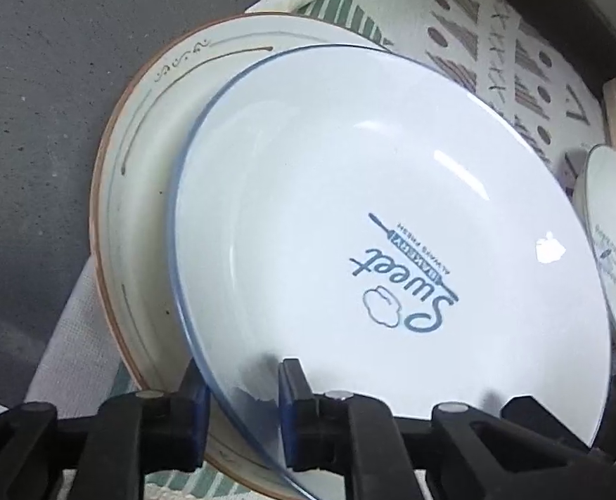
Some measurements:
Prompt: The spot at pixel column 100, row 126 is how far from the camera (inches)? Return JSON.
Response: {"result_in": 7}

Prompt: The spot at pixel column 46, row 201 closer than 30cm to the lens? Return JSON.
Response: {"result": true}

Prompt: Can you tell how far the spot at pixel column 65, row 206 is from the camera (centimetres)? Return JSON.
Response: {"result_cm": 17}

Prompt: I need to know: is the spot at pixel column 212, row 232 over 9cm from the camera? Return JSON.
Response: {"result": true}

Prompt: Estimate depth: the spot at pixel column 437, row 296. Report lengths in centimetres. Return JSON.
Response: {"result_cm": 22}

